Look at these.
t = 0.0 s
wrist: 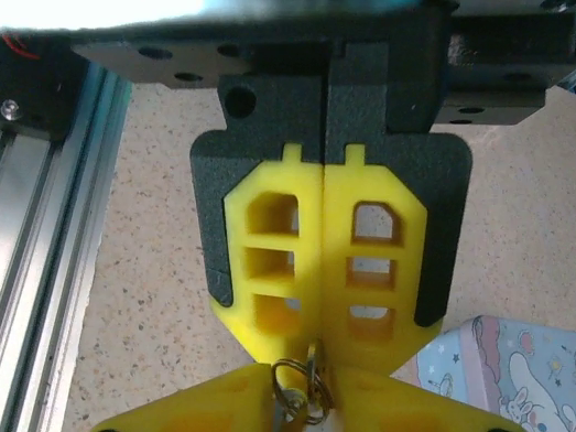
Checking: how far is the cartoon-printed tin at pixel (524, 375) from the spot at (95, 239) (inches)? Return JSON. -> {"estimate_in": 12.2}
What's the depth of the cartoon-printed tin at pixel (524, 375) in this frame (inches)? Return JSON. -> {"estimate_in": 11.5}
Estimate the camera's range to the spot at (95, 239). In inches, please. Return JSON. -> {"estimate_in": 11.5}
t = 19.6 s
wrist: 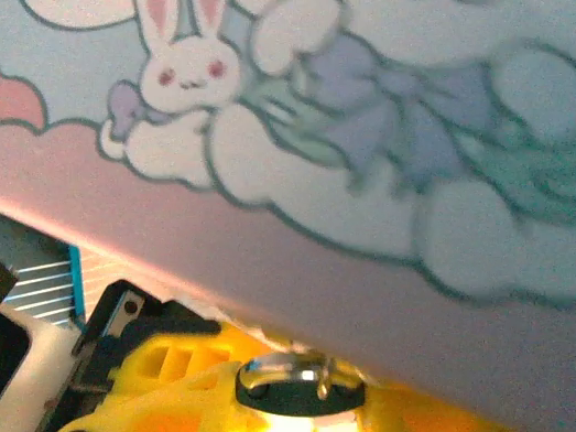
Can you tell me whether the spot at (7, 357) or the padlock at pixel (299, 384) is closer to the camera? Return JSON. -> {"estimate": "padlock at pixel (299, 384)"}
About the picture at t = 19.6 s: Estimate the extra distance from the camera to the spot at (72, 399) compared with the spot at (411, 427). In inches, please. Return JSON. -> {"estimate_in": 2.9}
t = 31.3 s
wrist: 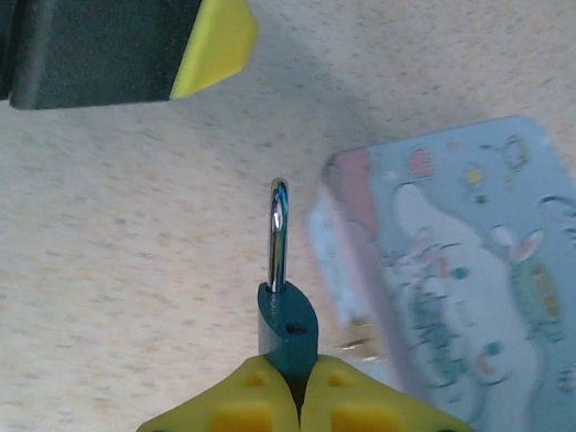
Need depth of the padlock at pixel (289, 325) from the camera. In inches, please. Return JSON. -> {"estimate_in": 3.5}
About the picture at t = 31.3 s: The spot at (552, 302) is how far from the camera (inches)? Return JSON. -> {"estimate_in": 7.6}
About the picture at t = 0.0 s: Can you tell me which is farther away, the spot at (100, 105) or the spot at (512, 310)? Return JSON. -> {"estimate": "spot at (512, 310)"}
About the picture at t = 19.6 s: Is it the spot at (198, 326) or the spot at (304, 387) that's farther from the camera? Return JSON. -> {"estimate": "spot at (198, 326)"}
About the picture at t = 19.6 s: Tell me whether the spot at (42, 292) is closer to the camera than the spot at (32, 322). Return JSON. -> {"estimate": false}
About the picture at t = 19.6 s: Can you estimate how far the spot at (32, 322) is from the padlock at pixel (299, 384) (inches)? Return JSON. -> {"estimate_in": 4.3}
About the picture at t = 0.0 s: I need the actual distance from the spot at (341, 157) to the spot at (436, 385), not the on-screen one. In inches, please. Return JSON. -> {"estimate_in": 11.4}
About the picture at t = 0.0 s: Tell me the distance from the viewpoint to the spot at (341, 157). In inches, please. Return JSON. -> {"estimate_in": 3.1}
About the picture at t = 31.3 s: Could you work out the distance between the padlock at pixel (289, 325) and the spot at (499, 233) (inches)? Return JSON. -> {"estimate_in": 6.0}
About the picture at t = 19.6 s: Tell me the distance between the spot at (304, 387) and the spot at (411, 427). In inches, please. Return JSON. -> {"estimate_in": 0.8}
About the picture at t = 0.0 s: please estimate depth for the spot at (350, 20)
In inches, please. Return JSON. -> {"estimate_in": 2.9}
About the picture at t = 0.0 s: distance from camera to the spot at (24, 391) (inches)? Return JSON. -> {"estimate_in": 9.3}
